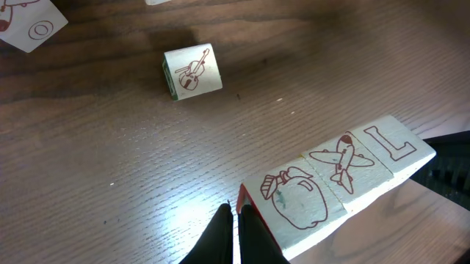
1. The apple: lateral and vertical shift needed to align the TCP?
Right 2.5cm, up 1.0cm
2. What lateral and vertical jog brings the TCP onto the line toward the plane?
Right 4.5cm, up 1.6cm
3. What's the left-right separation from the fingertips to the violin cube?
Left 2.7cm
